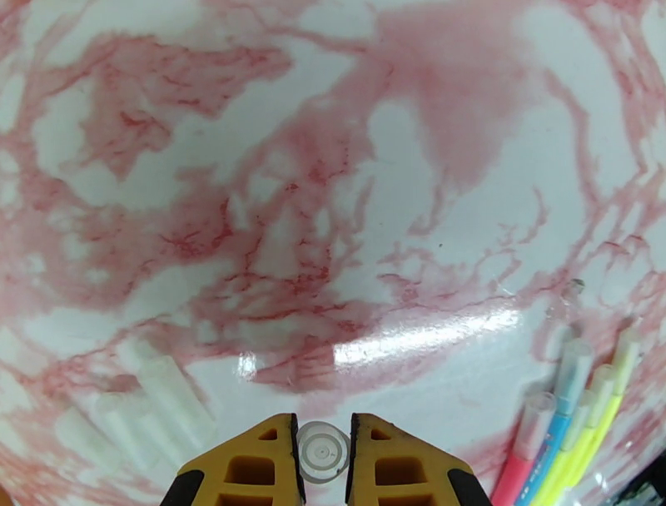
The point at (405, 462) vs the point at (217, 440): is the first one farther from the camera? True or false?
false
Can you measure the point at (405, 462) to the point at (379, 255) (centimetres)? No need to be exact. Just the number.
6
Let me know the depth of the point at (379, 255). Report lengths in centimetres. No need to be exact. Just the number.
10
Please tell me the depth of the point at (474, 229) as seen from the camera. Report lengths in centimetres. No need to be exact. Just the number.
10
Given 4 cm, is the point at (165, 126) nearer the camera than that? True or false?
false
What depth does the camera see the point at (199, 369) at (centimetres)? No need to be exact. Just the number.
11
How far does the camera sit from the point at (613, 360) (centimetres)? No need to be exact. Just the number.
13
